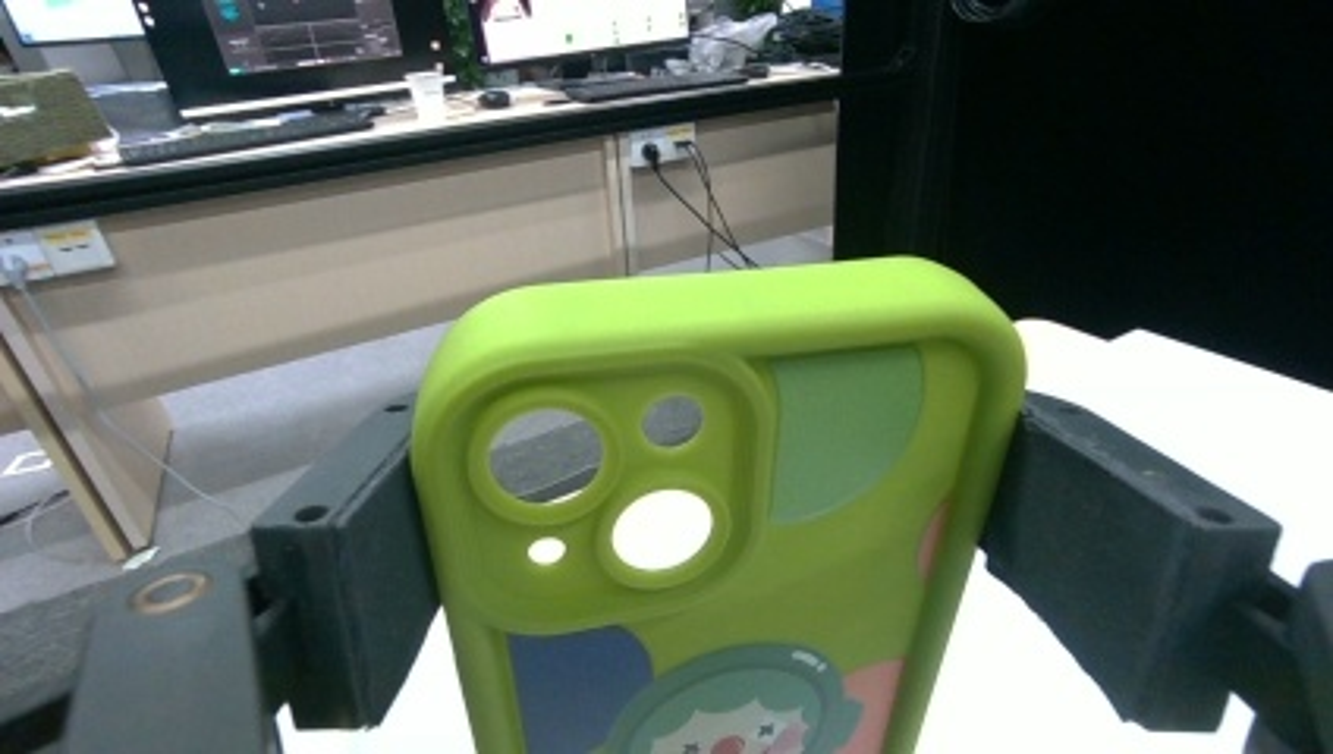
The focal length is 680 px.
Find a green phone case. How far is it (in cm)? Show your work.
Pixel: (715, 504)
Opposite edges: (422, 505), (988, 505)
Apparent size = 988 − 422 = 566 px
Physical size ≈ 7.3 cm
Depth = focal length × physical size ÷ apparent size = 680 × 7.3 ÷ 566 = 8.8 cm
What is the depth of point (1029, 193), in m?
1.248
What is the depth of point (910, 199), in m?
1.388
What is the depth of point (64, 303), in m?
1.200
